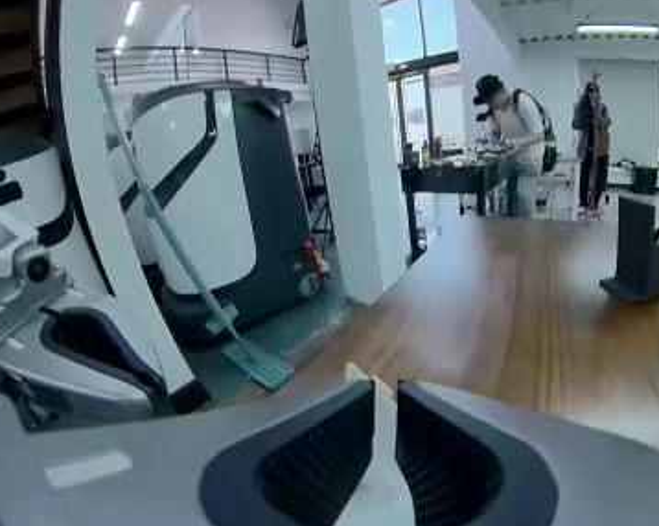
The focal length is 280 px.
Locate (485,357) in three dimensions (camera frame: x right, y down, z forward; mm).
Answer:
(187, 121, 299)

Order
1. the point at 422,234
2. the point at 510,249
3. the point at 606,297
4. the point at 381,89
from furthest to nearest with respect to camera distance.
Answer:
1. the point at 422,234
2. the point at 381,89
3. the point at 510,249
4. the point at 606,297

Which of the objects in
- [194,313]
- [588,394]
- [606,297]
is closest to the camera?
[588,394]

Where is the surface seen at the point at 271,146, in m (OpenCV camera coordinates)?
(-0.269, -0.512, 1.182)

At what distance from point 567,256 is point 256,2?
870.1 cm

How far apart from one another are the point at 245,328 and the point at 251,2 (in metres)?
8.17

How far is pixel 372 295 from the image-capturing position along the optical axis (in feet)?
4.10

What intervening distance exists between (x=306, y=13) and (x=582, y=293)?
1.32 metres

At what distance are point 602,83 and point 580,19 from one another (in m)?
1.38

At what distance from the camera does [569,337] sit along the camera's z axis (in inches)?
10.94

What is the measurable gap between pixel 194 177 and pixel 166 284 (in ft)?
1.91

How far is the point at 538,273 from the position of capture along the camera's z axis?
0.43 meters

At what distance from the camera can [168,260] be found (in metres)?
1.14

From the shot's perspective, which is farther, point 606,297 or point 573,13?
point 573,13

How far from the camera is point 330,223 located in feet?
6.44

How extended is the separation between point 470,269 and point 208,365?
40.64 inches

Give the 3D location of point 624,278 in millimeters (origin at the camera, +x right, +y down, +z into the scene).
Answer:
(495, 36, 310)

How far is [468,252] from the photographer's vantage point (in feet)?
1.90

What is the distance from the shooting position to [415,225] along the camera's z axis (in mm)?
1614

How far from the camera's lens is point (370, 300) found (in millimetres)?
1270

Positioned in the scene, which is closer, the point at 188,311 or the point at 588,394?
the point at 588,394

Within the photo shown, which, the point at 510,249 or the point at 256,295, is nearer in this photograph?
the point at 510,249

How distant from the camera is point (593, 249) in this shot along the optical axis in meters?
0.46
